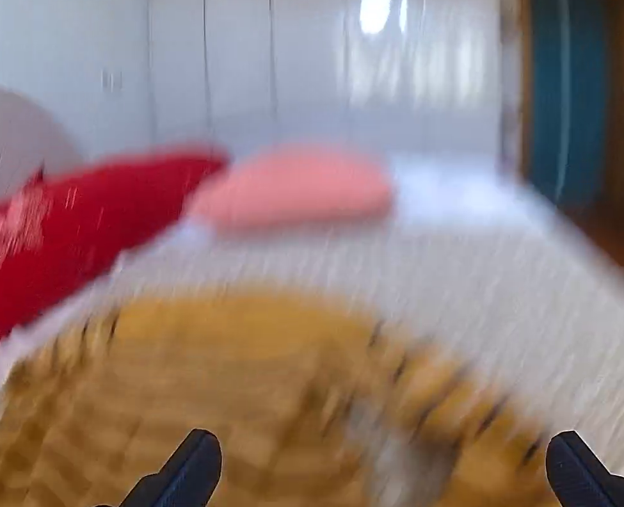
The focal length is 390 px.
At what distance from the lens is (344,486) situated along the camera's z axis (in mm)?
226

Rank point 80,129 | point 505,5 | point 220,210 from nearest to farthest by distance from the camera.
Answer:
1. point 220,210
2. point 80,129
3. point 505,5

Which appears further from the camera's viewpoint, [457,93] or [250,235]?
[457,93]

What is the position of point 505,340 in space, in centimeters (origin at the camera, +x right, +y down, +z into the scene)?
(21.1, 9.3, 38.9)

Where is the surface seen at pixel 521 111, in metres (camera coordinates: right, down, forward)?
(1.412, -1.068, 2.384)

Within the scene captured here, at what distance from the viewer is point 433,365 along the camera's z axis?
30.2cm

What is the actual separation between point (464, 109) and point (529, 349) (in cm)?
195.9

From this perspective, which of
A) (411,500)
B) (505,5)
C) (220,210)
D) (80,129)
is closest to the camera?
(411,500)

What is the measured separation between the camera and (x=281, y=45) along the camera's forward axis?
6.628 ft

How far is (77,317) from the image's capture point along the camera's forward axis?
587 millimetres

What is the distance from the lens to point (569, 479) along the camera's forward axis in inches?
2.86

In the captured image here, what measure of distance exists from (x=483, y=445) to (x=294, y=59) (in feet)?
7.253

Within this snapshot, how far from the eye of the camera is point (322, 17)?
1.922m

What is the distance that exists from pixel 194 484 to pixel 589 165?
3.436m

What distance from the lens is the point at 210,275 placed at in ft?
2.131

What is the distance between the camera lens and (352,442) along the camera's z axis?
26.2cm

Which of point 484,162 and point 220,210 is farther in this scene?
point 484,162

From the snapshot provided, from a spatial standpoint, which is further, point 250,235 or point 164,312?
point 250,235

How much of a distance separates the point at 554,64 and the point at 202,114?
250.9cm

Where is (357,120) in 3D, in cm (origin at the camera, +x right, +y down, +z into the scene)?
(22.8, -75.0, 211.4)

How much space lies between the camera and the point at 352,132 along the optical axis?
2.146 meters

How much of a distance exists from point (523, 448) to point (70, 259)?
72.5 centimetres

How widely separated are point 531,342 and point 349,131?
76.13 inches
